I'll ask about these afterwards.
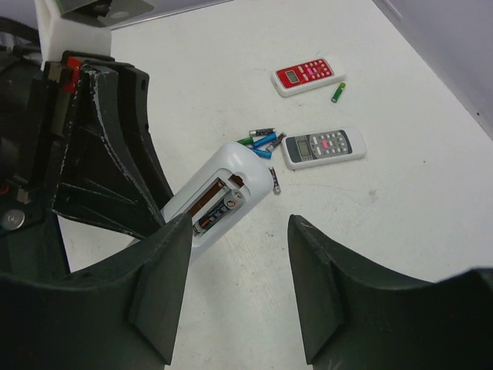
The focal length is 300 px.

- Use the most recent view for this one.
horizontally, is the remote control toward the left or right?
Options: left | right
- right
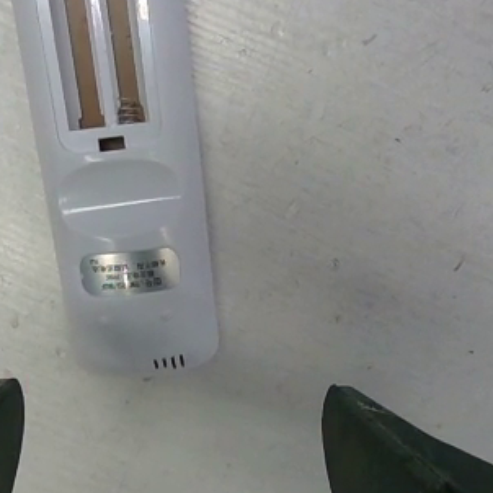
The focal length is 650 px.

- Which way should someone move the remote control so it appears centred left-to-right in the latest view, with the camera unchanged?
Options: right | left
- right
